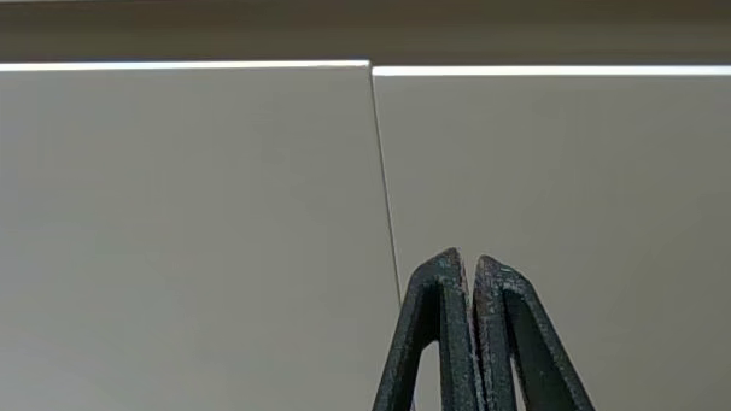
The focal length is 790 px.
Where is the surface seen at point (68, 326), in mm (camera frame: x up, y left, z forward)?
(-61, 148, 395)

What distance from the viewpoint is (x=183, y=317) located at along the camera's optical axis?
0.38 metres

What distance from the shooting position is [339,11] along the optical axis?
27.5 centimetres

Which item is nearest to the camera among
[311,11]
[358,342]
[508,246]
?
[311,11]

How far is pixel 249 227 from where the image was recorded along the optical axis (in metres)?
0.33

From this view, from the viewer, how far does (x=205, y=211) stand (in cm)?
33.0

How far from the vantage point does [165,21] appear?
287 millimetres

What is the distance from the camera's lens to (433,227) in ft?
1.03

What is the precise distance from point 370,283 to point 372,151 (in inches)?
2.74

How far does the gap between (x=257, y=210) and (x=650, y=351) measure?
0.601 ft

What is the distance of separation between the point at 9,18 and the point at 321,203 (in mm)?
129

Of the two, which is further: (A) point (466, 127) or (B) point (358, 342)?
(B) point (358, 342)

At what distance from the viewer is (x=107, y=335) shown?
395 millimetres

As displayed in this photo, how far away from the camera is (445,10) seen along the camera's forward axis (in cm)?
26.8

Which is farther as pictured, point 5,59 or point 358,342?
point 358,342

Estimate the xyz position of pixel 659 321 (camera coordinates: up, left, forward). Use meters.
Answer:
(-0.049, -0.126, 0.327)

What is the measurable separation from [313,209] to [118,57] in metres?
0.09

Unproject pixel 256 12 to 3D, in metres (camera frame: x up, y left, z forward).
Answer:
(0.065, 0.037, 0.280)

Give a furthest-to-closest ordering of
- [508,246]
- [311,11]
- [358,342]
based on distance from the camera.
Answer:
[358,342], [508,246], [311,11]

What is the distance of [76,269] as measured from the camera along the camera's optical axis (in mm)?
366

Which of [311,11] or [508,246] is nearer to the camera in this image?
[311,11]

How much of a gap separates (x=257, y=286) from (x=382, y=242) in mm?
66

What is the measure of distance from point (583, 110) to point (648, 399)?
0.539 feet
